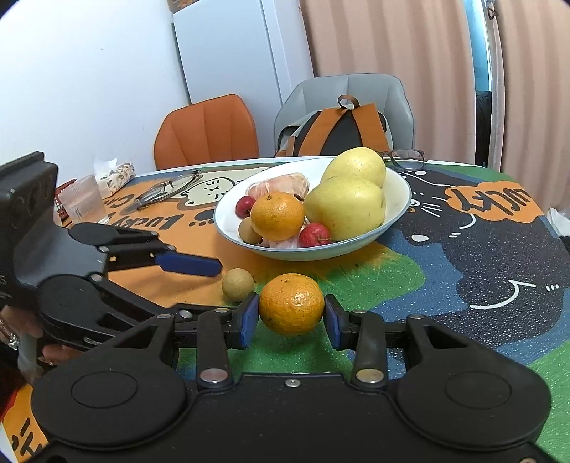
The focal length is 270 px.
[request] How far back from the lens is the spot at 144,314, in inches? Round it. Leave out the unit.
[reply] 5
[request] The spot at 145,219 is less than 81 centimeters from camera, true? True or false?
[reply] true
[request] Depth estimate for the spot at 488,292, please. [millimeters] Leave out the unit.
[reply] 164
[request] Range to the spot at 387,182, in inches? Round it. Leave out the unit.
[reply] 11
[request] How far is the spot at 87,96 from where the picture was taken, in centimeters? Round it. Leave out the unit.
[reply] 67
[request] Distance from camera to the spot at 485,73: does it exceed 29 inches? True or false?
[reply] true
